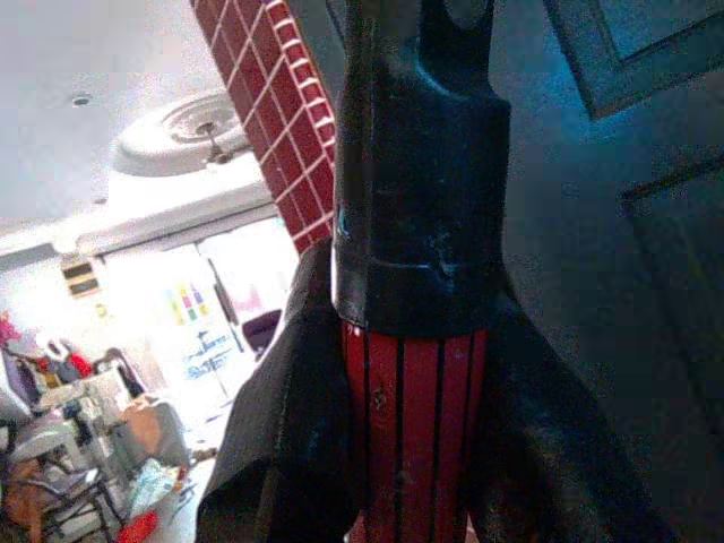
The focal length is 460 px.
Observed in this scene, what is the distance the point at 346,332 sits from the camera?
6.3cm

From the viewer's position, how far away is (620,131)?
1.361 ft

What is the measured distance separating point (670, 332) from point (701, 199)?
122mm

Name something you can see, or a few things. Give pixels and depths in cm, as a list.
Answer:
- red handle (413, 397): 6.0 cm

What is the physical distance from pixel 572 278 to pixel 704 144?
156 millimetres

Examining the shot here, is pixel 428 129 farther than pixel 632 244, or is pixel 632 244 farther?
pixel 632 244

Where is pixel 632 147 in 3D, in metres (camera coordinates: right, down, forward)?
(0.240, -0.111, 0.413)

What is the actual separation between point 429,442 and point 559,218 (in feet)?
1.384

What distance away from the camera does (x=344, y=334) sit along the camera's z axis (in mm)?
64

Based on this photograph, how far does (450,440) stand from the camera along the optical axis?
0.062m

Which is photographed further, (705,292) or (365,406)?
(705,292)

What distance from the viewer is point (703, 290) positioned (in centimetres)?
41.2

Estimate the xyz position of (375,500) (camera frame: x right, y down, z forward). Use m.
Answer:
(0.001, 0.033, 0.066)

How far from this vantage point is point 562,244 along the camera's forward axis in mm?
441

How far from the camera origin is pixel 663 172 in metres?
0.409

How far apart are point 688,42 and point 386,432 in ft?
1.564

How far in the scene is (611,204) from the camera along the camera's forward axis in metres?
0.424
